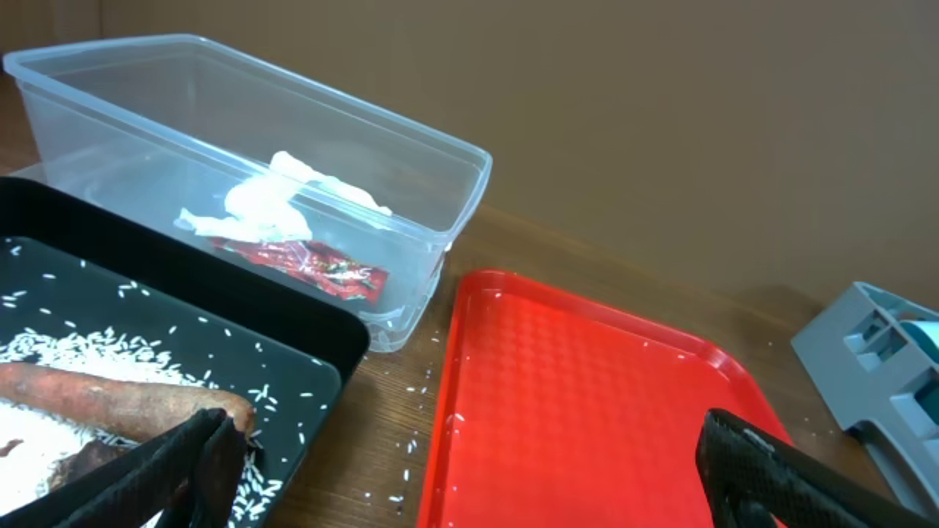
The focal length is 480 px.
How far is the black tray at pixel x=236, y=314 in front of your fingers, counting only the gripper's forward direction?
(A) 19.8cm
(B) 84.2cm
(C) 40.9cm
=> A
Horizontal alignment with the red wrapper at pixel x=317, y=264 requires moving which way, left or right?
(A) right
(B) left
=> B
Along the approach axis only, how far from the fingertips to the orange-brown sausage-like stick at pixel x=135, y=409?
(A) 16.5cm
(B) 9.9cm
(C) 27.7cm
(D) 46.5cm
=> B
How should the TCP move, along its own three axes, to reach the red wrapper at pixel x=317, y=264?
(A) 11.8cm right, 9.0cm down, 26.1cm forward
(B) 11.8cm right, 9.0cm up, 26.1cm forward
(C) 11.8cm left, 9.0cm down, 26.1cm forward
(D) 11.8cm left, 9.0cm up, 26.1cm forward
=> C
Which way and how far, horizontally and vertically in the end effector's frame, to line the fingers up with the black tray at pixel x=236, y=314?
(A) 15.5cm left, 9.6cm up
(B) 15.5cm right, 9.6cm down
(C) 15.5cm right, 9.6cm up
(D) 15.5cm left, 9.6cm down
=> D
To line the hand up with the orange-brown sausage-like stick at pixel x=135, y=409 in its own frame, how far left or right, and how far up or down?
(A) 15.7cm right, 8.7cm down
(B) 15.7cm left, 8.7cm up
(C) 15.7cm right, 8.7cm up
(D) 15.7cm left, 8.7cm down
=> D
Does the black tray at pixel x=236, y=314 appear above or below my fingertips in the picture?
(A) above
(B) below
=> A
